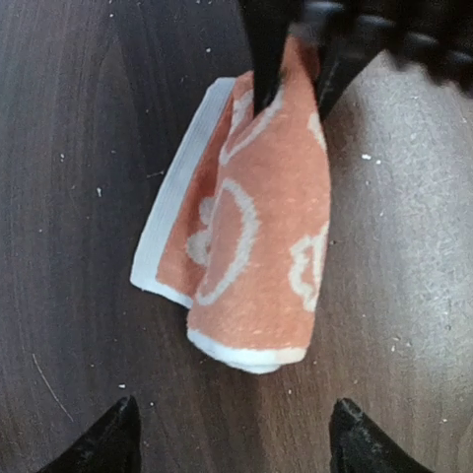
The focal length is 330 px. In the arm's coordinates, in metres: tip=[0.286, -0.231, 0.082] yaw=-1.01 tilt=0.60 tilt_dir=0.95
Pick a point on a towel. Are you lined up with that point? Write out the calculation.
Towel: pixel (233, 245)
Where the gripper would land, going straight down: (269, 365)
Gap right in the picture: about -0.005 m
Gap up in the picture: about 0.055 m
Picture right, in the arm's axes = (cos(yaw), sin(yaw)) = (cos(-1.01), sin(-1.01)) = (0.532, -0.847)
Picture up, in the arm's axes = (-sin(yaw), cos(yaw)) = (0.847, 0.532)
Move = gap right * picture right + gap up * picture up = -0.005 * (0.532, -0.847) + 0.055 * (0.847, 0.532) = (0.044, 0.033) m
Goal = tip + move = (0.286, -0.231) + (0.044, 0.033) = (0.330, -0.198) m
Distance to move = sqrt(0.044^2 + 0.033^2) = 0.055 m
Lined up (within 0.02 m)? 0.055 >= 0.02, so no
